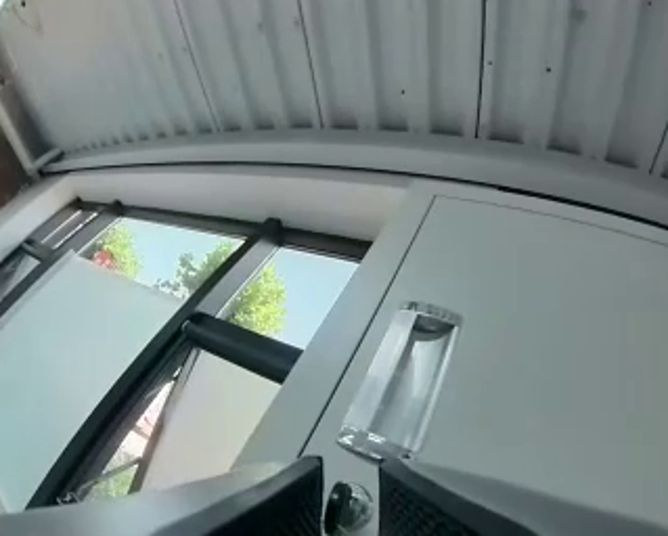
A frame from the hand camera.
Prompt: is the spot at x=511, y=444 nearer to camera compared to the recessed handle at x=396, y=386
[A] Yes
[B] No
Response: A

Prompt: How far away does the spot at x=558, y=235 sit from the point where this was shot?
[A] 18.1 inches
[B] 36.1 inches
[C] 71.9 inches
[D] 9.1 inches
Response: D

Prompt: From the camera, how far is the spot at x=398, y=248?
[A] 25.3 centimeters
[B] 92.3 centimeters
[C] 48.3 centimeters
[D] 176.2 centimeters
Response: A

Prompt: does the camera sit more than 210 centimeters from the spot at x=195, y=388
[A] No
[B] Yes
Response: A

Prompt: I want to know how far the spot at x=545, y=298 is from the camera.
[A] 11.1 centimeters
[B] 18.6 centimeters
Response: B

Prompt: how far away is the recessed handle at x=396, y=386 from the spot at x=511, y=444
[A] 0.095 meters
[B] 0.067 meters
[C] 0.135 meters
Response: B

